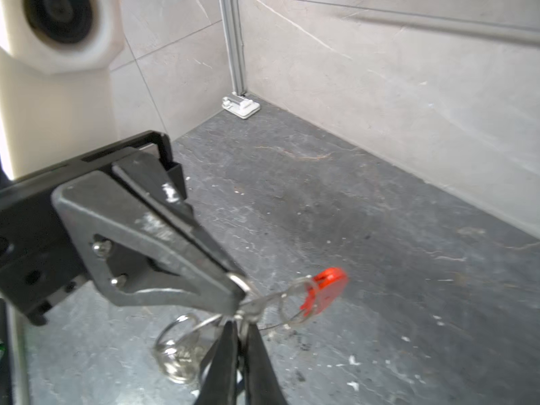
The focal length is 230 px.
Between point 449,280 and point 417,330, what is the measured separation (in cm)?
9.2

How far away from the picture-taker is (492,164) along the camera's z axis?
41.3 centimetres

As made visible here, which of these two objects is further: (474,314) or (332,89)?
(332,89)

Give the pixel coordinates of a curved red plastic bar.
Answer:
[325, 287]

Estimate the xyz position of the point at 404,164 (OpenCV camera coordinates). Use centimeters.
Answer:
(27.3, -7.3, 51.3)

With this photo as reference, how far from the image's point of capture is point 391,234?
41.1 cm

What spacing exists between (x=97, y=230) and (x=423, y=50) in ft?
1.621

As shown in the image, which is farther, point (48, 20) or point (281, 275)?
point (281, 275)

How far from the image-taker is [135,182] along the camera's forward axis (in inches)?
3.67

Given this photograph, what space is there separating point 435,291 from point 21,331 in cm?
65.5

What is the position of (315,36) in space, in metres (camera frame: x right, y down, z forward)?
(0.092, -0.330, 0.500)

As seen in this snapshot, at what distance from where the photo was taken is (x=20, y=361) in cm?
30.2

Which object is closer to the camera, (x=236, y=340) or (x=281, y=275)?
(x=236, y=340)

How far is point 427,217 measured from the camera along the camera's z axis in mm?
428

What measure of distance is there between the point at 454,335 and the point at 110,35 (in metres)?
0.439

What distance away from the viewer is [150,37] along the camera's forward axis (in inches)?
20.14

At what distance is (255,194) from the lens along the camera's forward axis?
0.476 metres

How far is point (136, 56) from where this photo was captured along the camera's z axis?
0.509 m
